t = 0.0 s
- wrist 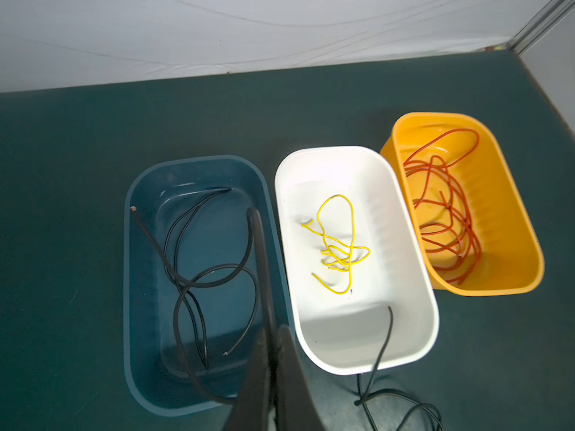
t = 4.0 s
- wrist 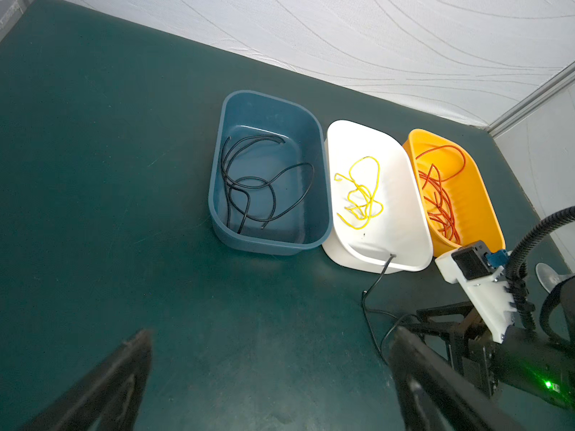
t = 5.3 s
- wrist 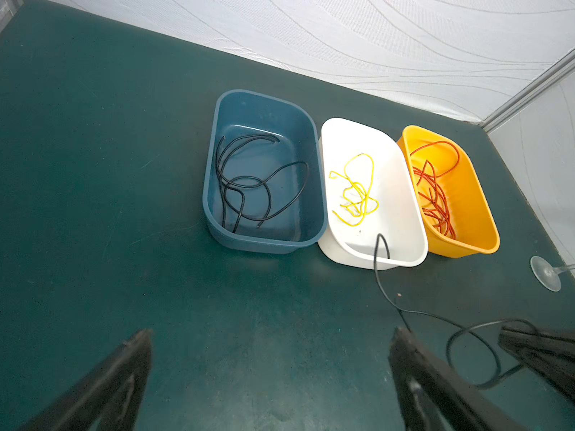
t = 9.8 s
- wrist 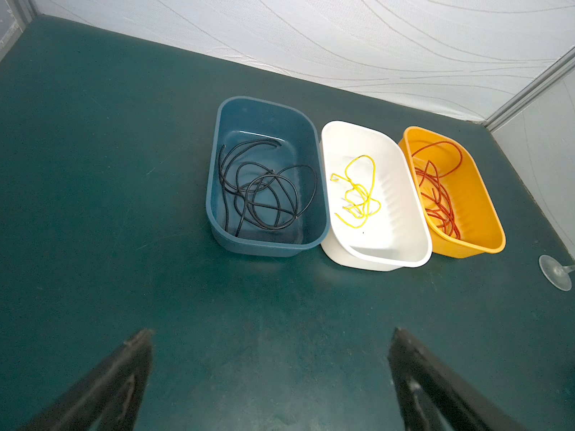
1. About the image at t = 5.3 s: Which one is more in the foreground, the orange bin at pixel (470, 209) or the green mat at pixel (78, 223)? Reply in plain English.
Of the green mat at pixel (78, 223) and the orange bin at pixel (470, 209), the one nearer the lens is the green mat.
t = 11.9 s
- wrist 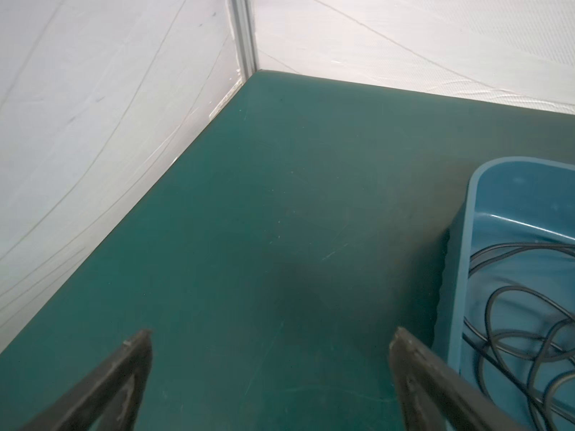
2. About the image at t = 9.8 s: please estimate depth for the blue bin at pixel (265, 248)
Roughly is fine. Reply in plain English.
Judging by eye, the blue bin at pixel (265, 248) is 290 mm from the camera.
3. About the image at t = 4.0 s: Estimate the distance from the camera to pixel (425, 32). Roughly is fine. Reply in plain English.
The scene depth at pixel (425, 32) is 538 mm.
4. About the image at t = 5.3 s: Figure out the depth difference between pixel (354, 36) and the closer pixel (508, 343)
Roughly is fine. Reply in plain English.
Along the optical axis, pixel (354, 36) lies beyond pixel (508, 343) by 316 mm.
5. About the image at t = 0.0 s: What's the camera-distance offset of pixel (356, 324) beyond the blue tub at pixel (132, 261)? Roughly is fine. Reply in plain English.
The depth gap between the blue tub at pixel (132, 261) and the farther pixel (356, 324) is 75 mm.
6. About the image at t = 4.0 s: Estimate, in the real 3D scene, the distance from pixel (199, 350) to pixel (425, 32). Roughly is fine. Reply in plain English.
distance from pixel (199, 350) to pixel (425, 32) is roughly 703 mm
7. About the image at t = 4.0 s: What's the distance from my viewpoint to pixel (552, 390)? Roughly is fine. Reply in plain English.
The estimated depth of pixel (552, 390) from the camera is 238 mm.
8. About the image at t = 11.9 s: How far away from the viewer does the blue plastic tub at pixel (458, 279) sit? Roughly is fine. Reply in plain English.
The blue plastic tub at pixel (458, 279) sits 166 mm from the camera.
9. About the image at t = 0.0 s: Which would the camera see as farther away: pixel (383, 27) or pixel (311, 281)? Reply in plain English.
Between pixel (311, 281) and pixel (383, 27), the one that lies farther from the camera is pixel (383, 27).
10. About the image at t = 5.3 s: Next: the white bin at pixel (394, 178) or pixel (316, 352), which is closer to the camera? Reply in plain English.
Between the white bin at pixel (394, 178) and pixel (316, 352), the lens is nearest to pixel (316, 352).
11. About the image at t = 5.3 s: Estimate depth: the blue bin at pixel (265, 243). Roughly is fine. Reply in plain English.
The photo places the blue bin at pixel (265, 243) at a depth of 281 mm.
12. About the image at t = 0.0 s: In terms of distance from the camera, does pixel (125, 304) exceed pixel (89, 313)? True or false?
false
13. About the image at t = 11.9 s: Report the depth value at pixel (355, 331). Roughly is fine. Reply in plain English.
Pixel (355, 331) appears at a camera distance of 212 mm.
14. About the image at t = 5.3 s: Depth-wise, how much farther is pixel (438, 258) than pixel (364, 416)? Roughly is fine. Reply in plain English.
The distance from the camera to pixel (438, 258) exceeds that to pixel (364, 416) by 158 mm.
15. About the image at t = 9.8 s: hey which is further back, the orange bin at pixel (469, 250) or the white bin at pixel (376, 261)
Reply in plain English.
Between the orange bin at pixel (469, 250) and the white bin at pixel (376, 261), the more distant from the lens is the orange bin.
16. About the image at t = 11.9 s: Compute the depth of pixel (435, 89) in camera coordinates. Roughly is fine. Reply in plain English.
Pixel (435, 89) is at a depth of 401 mm.
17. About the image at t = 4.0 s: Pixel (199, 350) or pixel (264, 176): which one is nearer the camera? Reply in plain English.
In the comparison between pixel (199, 350) and pixel (264, 176), the closer to the camera is pixel (199, 350).
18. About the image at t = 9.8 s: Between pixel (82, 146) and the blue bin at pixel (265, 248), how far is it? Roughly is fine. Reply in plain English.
The vector from the blue bin at pixel (265, 248) to pixel (82, 146) has a length of 304 mm.
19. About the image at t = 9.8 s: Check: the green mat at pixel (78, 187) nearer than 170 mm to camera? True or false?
false
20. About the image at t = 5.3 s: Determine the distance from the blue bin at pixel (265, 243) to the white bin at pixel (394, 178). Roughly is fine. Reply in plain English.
The Euclidean distance from the blue bin at pixel (265, 243) to the white bin at pixel (394, 178) measures 292 mm.
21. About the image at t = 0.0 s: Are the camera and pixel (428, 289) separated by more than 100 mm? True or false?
true
